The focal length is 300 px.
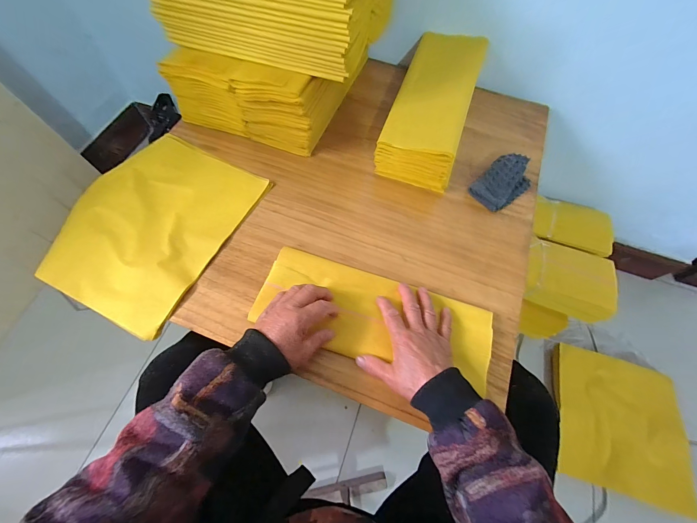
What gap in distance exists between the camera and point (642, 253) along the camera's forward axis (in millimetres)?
896

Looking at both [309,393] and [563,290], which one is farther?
[309,393]

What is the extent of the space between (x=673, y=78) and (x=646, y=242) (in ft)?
1.457

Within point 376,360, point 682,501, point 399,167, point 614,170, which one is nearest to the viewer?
point 376,360

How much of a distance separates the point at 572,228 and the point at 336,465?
0.842 m

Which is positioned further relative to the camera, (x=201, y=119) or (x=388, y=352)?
(x=201, y=119)

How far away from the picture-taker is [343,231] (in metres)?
0.483

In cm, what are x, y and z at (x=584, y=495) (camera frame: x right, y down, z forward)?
(57.1, 56.7, 71.6)

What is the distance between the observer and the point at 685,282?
91.7 cm

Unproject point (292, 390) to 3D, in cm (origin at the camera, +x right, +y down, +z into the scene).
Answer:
(-15.3, 35.4, 81.0)

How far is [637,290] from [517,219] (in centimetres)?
89.8

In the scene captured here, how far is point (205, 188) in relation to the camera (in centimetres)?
49.3

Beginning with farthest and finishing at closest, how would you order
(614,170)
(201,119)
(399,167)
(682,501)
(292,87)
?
(614,170), (682,501), (201,119), (399,167), (292,87)

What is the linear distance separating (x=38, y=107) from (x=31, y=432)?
0.907m

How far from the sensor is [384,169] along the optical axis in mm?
513

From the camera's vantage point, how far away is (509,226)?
0.487 meters

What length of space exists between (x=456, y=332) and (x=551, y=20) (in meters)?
1.144

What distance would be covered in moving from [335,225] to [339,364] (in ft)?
0.716

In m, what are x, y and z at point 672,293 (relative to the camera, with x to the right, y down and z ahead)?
(1.085, 0.107, 0.993)

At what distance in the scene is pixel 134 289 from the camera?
41.6 centimetres

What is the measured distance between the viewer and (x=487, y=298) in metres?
0.428

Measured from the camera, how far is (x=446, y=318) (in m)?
0.403
